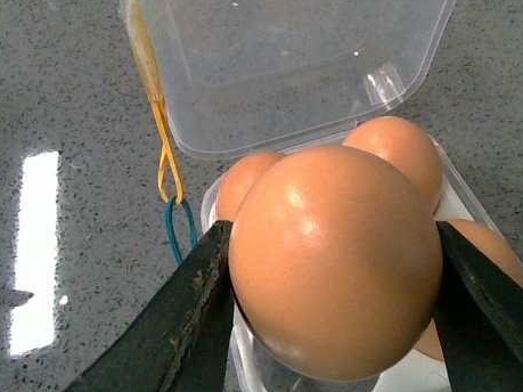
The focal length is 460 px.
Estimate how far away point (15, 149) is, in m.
0.255
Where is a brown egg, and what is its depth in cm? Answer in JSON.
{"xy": [335, 244], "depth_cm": 7.4}
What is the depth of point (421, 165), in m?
0.165
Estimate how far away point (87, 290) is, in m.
0.200
